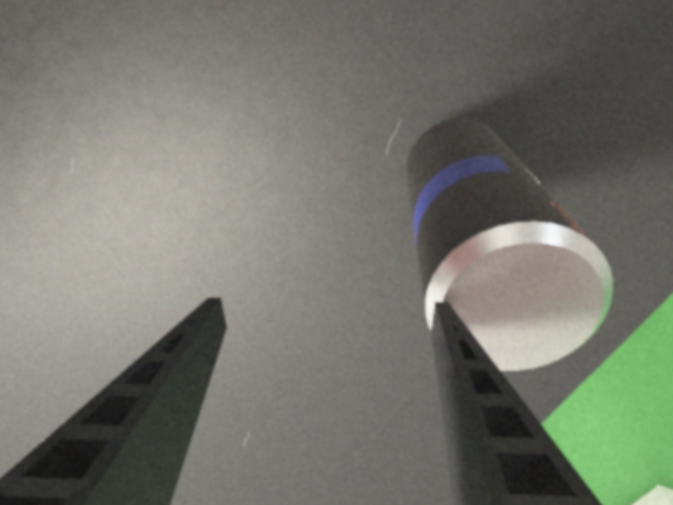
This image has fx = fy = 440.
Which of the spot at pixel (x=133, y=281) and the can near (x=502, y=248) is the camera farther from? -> the spot at pixel (x=133, y=281)
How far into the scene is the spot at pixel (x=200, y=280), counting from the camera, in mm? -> 293 millimetres
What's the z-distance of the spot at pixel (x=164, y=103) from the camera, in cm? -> 23.8 centimetres
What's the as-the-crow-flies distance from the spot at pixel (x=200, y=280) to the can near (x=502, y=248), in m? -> 0.225 metres
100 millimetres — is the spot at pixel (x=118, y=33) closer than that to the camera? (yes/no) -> no
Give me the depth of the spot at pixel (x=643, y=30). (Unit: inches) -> 7.9 inches
